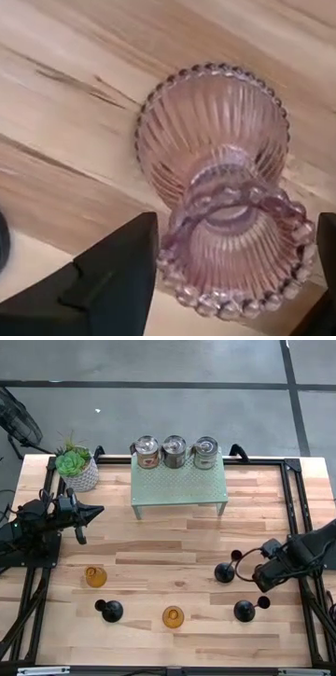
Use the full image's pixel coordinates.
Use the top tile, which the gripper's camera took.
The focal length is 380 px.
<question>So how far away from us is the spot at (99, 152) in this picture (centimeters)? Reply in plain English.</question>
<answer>18.5 cm, roughly.</answer>
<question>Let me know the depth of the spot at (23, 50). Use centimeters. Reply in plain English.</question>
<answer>That's 16.8 cm.</answer>
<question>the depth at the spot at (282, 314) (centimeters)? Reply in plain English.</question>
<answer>Its depth is about 22.0 cm.</answer>
